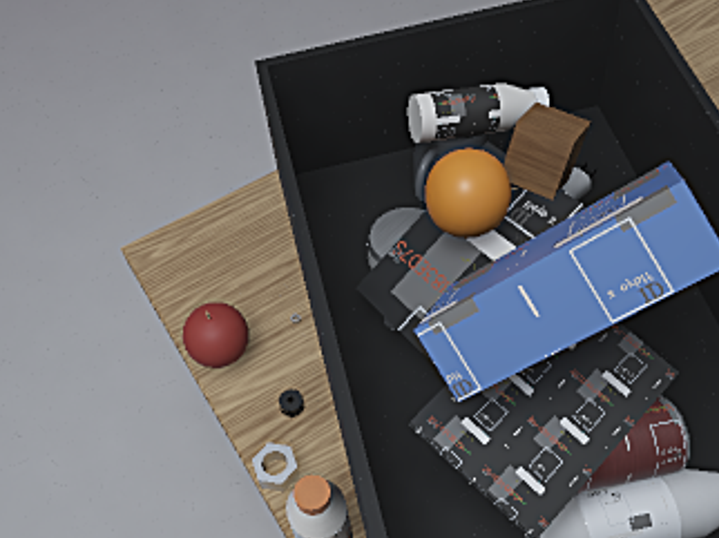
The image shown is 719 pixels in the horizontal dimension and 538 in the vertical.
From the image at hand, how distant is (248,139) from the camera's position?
2.02m

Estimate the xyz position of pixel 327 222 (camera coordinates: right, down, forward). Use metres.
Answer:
(-0.038, -0.053, 1.003)

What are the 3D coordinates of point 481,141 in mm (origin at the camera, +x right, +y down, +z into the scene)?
(126, -132, 939)

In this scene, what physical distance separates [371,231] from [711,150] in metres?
0.34

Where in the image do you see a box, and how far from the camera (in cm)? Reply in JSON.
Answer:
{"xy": [572, 282], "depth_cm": 61.2}

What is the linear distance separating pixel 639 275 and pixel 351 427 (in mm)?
234

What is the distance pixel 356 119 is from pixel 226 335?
30.2 cm

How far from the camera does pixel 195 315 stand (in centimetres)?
87.0

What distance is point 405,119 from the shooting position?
1.02m

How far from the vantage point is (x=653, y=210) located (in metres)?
0.59

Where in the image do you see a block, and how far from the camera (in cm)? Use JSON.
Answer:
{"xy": [543, 150], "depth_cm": 82.2}

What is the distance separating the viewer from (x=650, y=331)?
0.89 meters

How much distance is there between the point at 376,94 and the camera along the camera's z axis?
3.221 ft

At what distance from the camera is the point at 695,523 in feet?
2.38

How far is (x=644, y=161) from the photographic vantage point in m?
0.98

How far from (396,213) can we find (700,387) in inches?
13.78

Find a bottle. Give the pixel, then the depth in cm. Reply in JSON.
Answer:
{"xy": [470, 110], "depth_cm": 89.5}
